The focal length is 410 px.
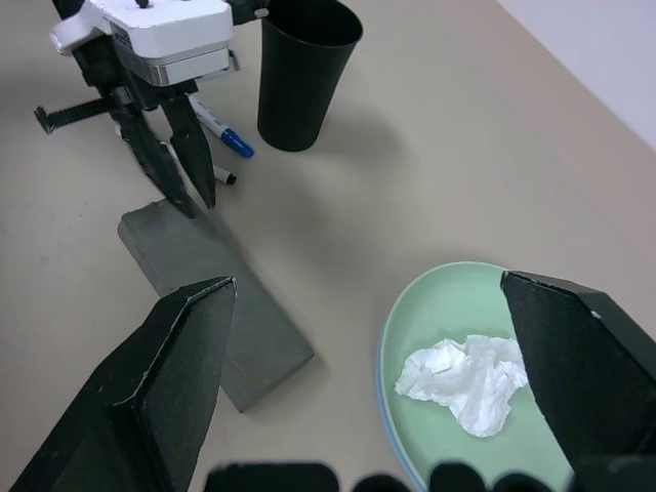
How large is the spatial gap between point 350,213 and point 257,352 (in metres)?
0.152

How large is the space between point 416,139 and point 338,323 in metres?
0.232

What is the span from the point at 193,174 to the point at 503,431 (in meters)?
0.275

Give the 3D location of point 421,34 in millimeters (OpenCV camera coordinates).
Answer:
(137, -294, 551)

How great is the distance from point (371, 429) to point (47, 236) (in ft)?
0.829

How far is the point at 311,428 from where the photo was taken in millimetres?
247

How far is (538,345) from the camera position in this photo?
0.284 feet

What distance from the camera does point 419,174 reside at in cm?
39.8

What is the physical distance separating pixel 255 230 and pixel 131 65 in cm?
15.5

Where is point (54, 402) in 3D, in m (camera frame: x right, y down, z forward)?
(-0.148, 0.086, 0.222)

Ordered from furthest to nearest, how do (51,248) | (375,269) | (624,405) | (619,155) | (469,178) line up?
(619,155) > (469,178) > (375,269) > (51,248) > (624,405)

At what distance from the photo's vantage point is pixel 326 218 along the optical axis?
33.9cm

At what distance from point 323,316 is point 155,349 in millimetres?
228

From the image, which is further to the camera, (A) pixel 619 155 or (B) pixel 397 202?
(A) pixel 619 155

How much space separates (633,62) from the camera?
565mm

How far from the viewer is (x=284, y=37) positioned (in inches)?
10.89

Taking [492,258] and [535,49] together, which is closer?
[492,258]

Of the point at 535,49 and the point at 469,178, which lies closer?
the point at 469,178

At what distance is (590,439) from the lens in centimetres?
7.1

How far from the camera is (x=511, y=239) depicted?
38.7 centimetres

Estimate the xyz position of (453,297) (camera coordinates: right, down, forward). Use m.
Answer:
(0.103, 0.039, 0.316)

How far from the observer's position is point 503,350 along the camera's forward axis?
11.67 inches

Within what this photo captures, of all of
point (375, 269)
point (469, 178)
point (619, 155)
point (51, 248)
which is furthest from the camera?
point (619, 155)
